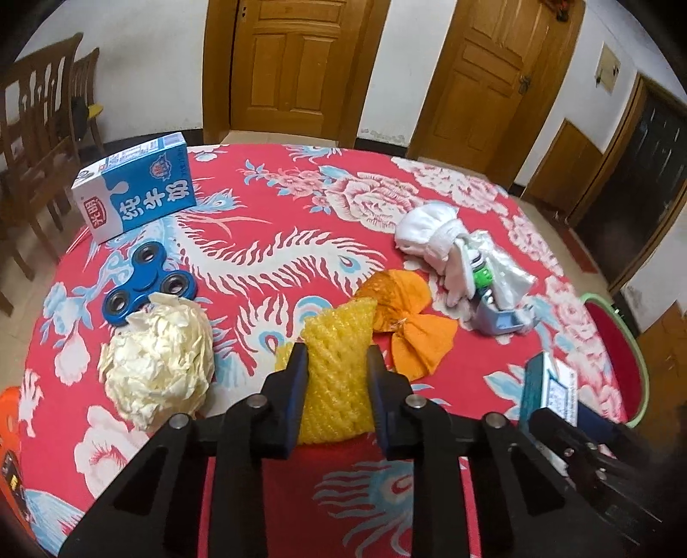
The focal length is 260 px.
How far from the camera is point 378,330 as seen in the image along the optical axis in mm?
149

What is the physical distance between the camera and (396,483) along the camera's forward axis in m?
0.106

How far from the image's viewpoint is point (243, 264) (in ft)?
0.579

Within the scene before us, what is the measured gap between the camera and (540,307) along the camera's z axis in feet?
0.676

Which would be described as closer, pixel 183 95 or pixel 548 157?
pixel 183 95

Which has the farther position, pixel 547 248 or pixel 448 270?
pixel 547 248

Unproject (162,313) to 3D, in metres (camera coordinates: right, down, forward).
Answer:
(-0.080, 0.013, 0.098)

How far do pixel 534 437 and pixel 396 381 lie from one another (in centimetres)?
11.1

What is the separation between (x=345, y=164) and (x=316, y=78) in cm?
155.8

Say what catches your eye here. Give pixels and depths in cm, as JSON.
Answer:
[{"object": "blue milk carton", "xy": [137, 189], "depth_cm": 15.8}, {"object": "blue fidget spinner", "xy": [148, 283], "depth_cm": 13.9}, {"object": "bench", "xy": [300, 180], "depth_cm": 25.6}]

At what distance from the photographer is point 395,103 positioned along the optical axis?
1293mm

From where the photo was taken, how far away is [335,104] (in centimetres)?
145.3

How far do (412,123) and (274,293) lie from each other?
5.495ft

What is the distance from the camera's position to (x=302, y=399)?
9.4 centimetres

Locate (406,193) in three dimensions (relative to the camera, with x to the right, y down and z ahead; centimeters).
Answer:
(7.4, -10.1, 27.8)

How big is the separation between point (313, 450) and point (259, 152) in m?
0.312

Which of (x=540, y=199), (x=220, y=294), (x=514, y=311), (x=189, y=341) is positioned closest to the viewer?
(x=189, y=341)

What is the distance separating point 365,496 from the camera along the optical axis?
10.0 cm
